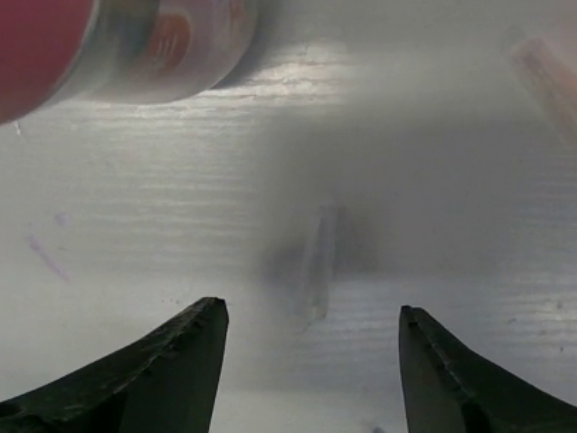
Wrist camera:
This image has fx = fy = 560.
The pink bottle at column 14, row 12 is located 110 mm from the end effector's fingertips.
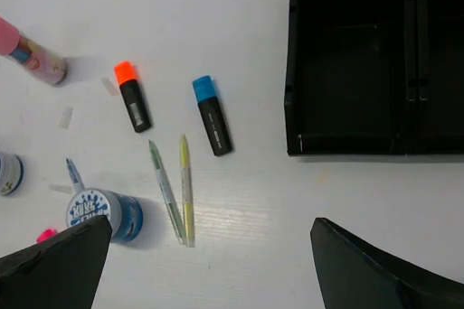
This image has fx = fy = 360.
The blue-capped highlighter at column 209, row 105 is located 317 mm from the end effector's fingertips.
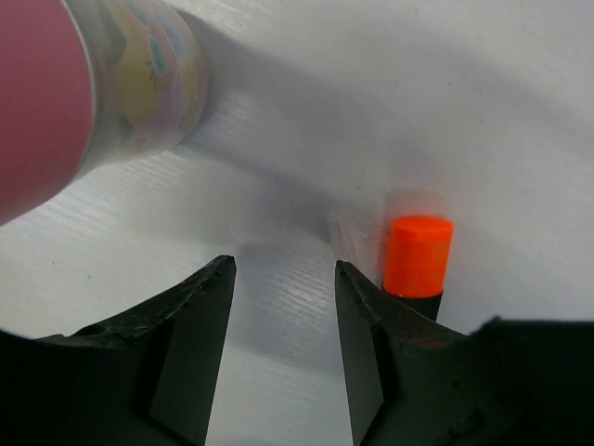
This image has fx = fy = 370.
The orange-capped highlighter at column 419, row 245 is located 57 mm from the end effector's fingertips.
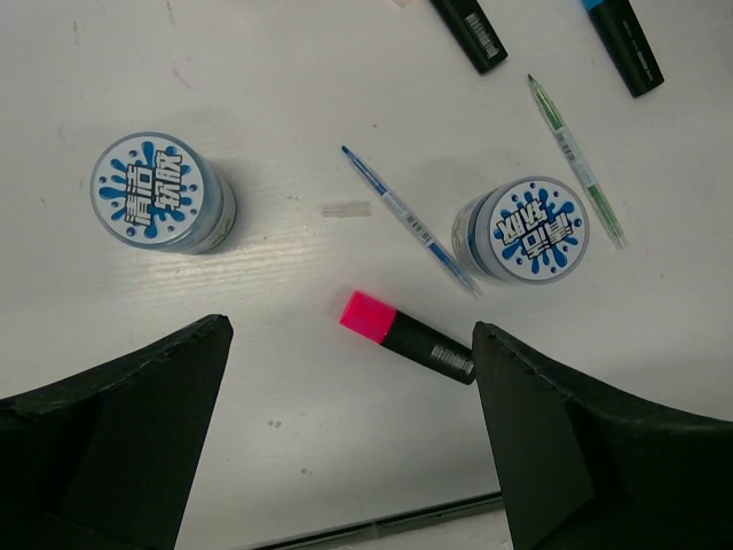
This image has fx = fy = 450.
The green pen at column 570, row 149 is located 266 mm from the end effector's fingertips.
